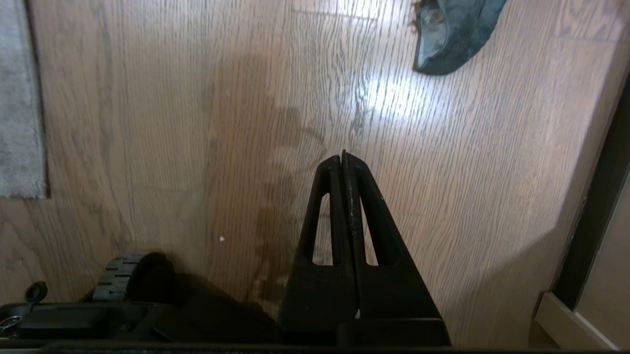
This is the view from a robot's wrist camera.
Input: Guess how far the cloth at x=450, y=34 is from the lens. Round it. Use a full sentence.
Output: The range from the camera to the cloth at x=450, y=34 is 41 centimeters.
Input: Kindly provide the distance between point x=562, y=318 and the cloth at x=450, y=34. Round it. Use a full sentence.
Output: The 3D distance between point x=562, y=318 and the cloth at x=450, y=34 comes to 50 centimeters.
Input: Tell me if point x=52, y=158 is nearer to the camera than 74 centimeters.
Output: yes
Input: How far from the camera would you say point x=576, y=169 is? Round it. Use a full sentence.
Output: Point x=576, y=169 sits 52 centimeters from the camera.
